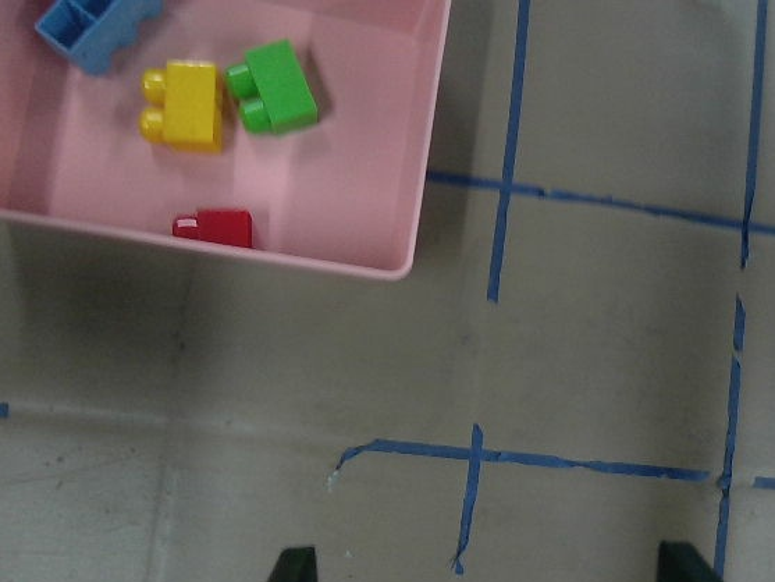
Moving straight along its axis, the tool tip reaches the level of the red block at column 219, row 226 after 362 millimetres.
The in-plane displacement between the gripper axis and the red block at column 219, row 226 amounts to 185 millimetres left and 103 millimetres up.
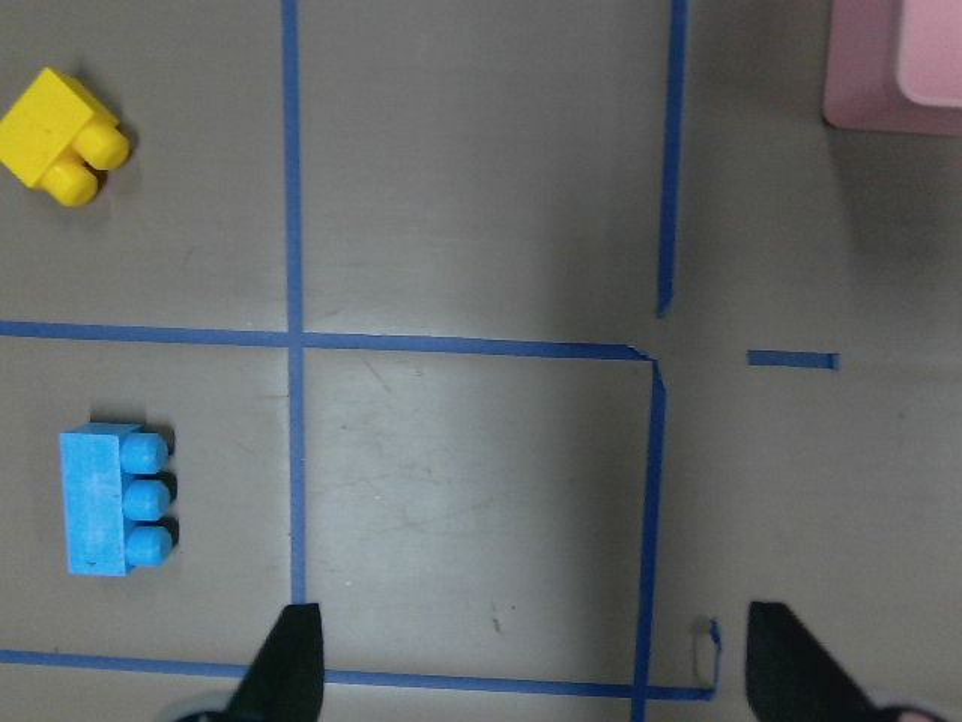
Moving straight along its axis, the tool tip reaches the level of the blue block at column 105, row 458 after 279 millimetres.
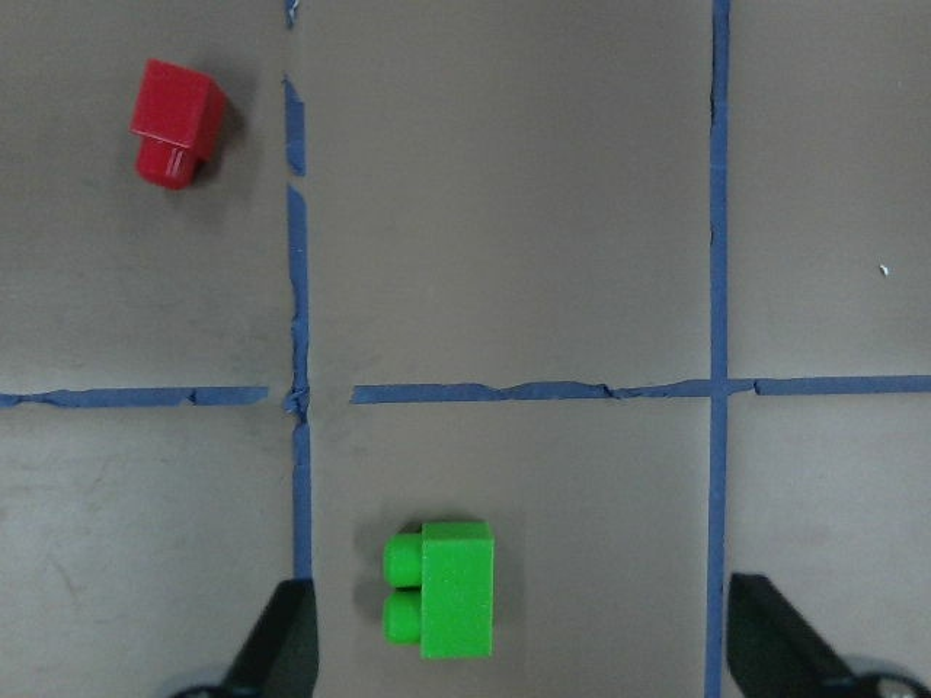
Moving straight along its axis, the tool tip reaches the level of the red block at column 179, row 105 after 186 millimetres.
